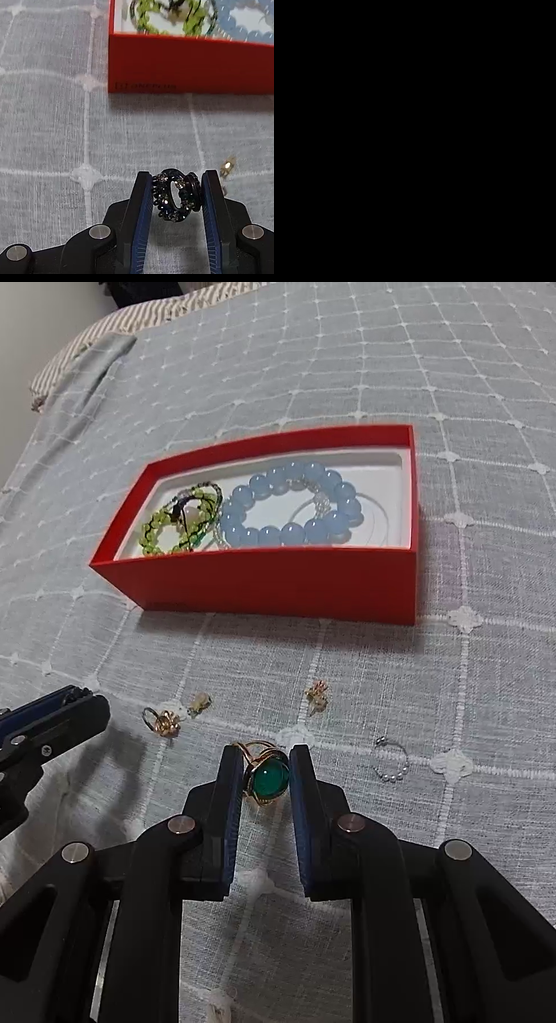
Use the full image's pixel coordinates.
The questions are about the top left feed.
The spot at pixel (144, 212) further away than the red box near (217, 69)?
No.
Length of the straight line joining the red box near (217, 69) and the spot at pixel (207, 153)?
5.5 centimetres.
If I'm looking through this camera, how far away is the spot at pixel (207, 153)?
17.2 centimetres.
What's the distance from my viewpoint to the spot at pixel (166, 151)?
17.0 centimetres.
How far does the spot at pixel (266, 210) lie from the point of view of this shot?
15.8 centimetres.
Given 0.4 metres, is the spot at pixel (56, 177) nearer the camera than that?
Yes.
